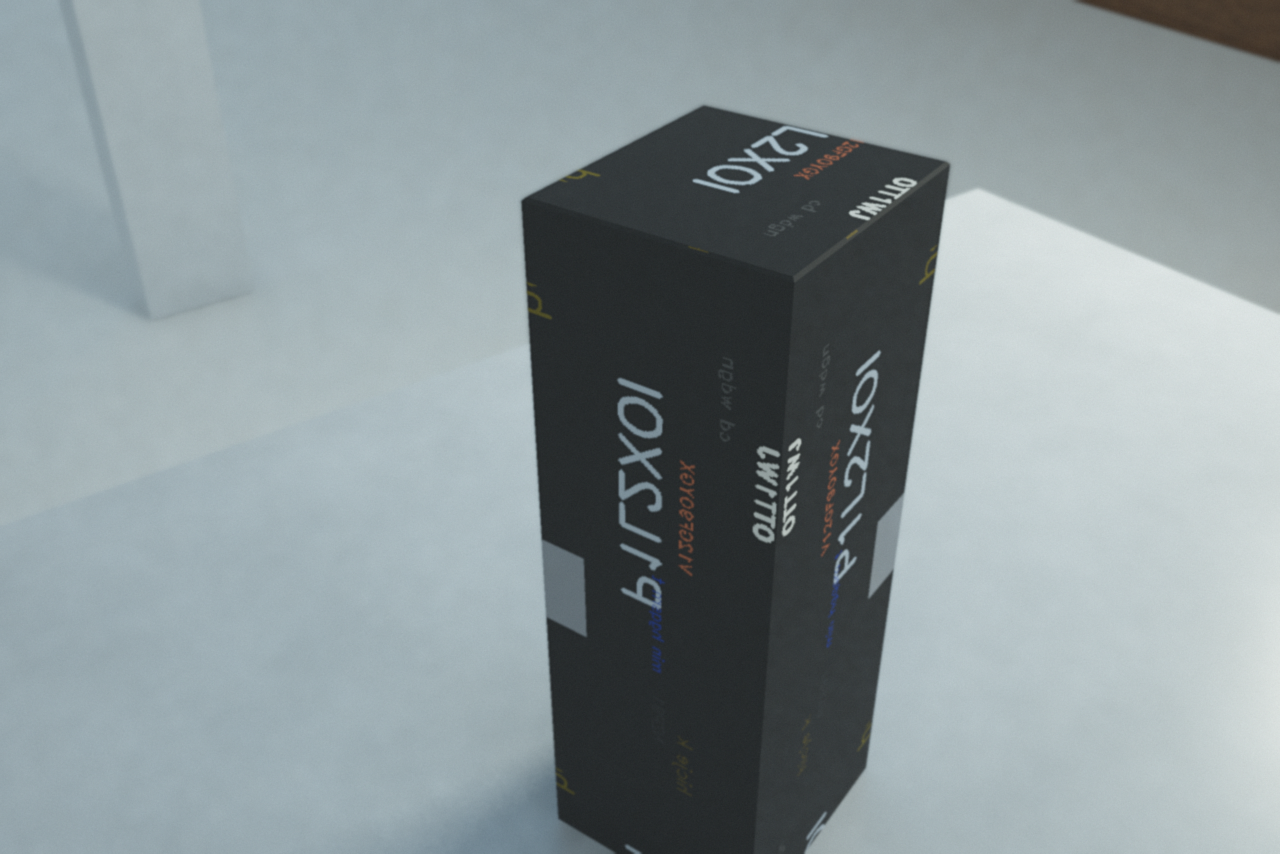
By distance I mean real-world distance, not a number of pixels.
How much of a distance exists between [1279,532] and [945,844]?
223 millimetres

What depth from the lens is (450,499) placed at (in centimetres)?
52.8

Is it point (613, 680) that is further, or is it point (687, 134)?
point (613, 680)

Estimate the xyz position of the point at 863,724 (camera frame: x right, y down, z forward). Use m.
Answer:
(0.068, 0.091, 0.387)

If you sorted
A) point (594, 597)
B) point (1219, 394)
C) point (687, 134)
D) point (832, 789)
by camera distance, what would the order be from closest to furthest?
point (687, 134), point (594, 597), point (832, 789), point (1219, 394)

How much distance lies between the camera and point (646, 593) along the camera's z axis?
0.31 meters

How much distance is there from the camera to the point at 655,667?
0.33 metres

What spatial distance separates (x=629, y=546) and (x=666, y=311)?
0.227 ft

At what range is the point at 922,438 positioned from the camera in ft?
1.85

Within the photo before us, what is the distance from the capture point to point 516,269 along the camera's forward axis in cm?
226.8

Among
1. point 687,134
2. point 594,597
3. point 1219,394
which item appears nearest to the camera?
point 687,134

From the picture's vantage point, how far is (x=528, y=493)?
53.1cm

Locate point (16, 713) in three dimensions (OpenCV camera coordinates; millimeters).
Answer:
(-212, 97, 429)

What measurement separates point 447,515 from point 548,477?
0.698 feet

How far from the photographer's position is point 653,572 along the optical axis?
308 millimetres

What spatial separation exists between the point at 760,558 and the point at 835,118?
2.75 m

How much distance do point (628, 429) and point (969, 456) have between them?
30.1cm

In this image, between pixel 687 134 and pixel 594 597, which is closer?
pixel 687 134

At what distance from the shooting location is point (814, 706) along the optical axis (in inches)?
13.40

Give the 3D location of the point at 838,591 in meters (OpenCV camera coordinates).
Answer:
(0.051, 0.042, 0.326)

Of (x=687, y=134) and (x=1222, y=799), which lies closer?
(x=687, y=134)

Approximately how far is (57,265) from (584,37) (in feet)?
5.39

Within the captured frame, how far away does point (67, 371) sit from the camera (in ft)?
6.49
